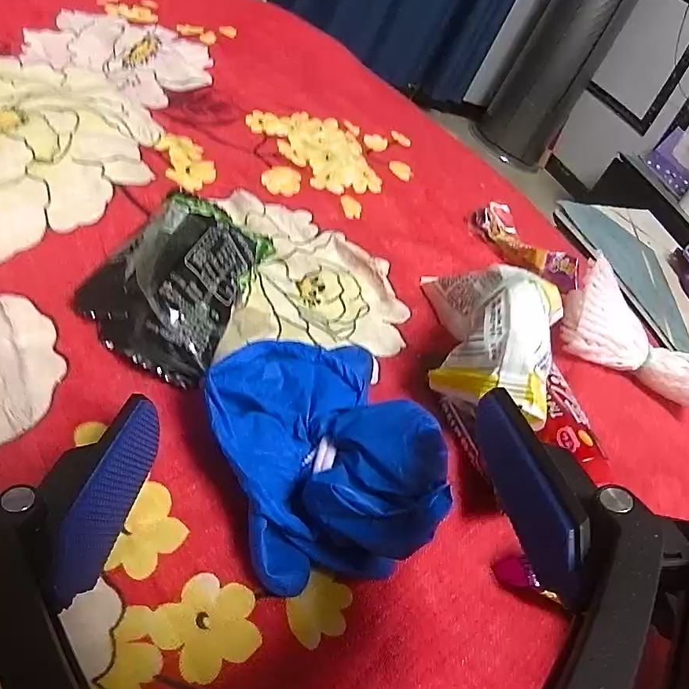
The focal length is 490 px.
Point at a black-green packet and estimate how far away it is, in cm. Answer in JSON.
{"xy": [175, 288], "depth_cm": 14.8}
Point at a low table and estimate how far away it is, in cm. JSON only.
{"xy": [650, 284], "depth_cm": 80.1}
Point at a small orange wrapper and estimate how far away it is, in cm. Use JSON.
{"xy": [517, 241], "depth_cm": 29.6}
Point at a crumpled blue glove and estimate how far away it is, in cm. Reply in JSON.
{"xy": [328, 457], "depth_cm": 12.5}
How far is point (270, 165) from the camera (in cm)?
26.0
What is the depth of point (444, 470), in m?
0.12
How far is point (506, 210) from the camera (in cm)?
31.6
